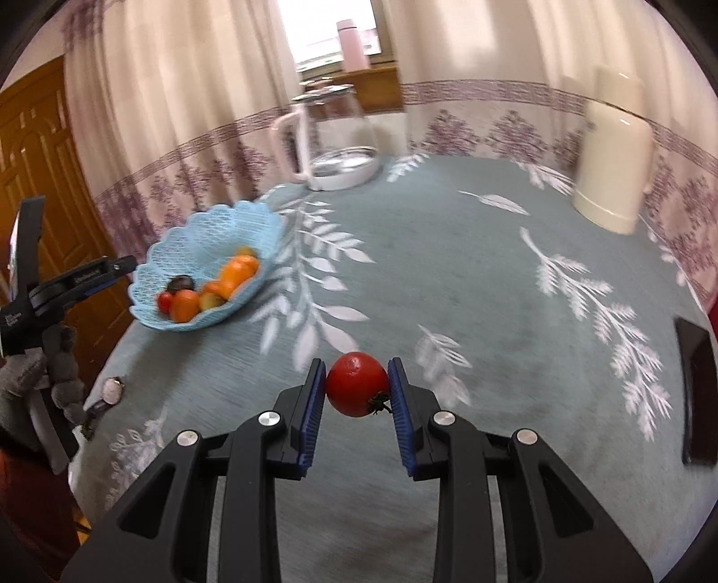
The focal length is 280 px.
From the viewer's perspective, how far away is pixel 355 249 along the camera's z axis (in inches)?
12.70

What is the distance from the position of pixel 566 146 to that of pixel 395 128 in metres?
0.414

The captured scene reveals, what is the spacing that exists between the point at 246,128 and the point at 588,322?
83.6 centimetres

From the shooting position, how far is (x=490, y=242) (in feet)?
0.933

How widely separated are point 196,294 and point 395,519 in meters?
0.261

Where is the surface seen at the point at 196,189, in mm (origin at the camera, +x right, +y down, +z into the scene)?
(-527, -351, 756)

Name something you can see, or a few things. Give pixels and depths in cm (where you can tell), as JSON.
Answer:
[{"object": "cream thermos jug", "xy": [613, 157]}, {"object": "counter", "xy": [471, 287], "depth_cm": 24.5}]

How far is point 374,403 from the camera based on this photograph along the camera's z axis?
0.106m

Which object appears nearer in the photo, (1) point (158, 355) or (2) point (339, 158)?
(1) point (158, 355)

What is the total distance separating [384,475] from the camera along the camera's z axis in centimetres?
14.3

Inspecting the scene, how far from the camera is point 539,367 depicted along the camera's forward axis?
171 millimetres

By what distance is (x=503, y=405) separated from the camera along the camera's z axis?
0.526 ft

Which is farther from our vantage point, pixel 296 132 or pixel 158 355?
pixel 296 132

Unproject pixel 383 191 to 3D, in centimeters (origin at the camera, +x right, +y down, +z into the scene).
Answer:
(4.5, -16.9, 42.7)

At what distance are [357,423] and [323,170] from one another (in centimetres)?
44.1

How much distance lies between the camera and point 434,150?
0.531 metres

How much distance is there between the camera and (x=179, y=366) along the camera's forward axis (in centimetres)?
23.4

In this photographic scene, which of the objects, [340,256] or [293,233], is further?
[293,233]
